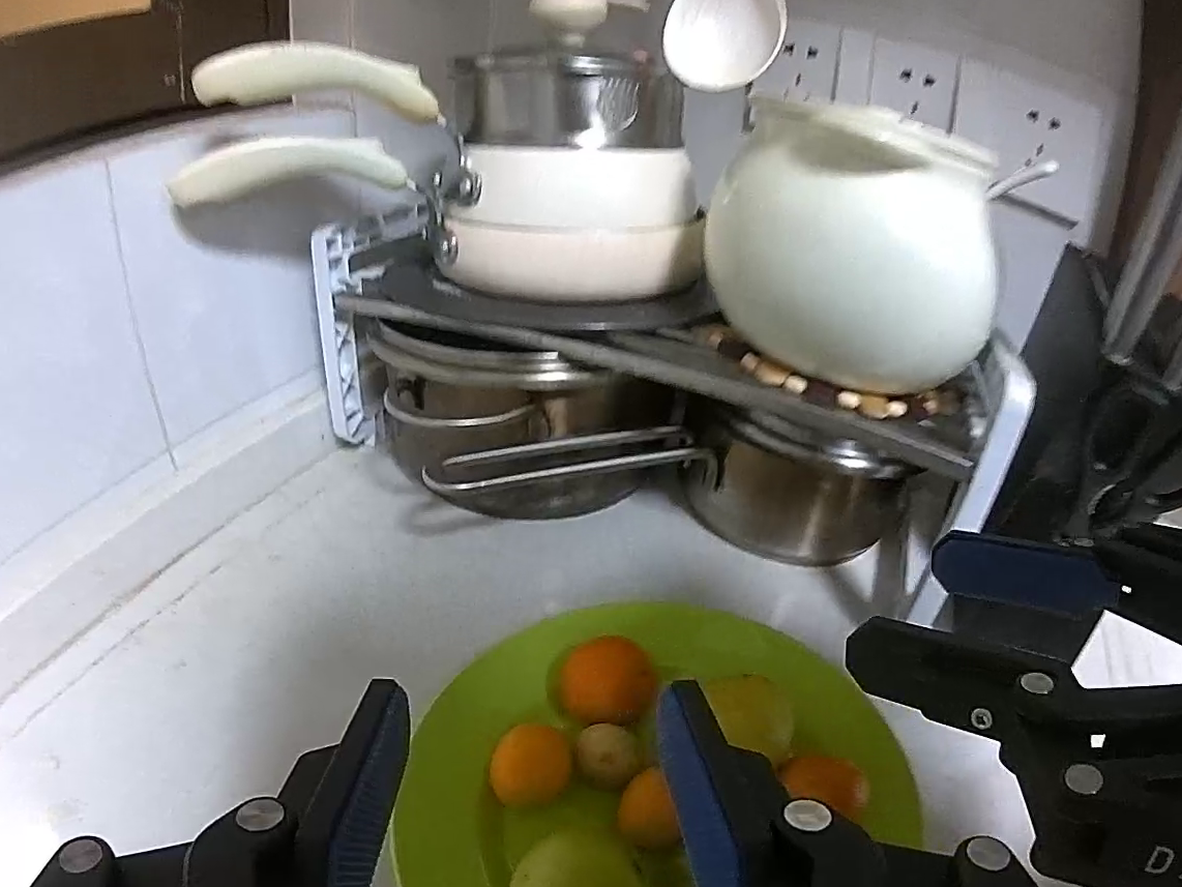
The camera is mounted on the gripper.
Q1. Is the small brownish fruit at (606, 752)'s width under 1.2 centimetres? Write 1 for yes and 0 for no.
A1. 0

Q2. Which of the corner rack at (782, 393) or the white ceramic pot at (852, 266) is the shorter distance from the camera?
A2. white ceramic pot

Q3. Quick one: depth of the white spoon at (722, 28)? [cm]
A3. 25.6

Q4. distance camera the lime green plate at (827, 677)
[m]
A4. 0.277

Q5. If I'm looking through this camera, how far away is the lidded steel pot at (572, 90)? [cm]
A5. 27.3

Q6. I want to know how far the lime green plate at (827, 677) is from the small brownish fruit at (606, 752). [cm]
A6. 12.0

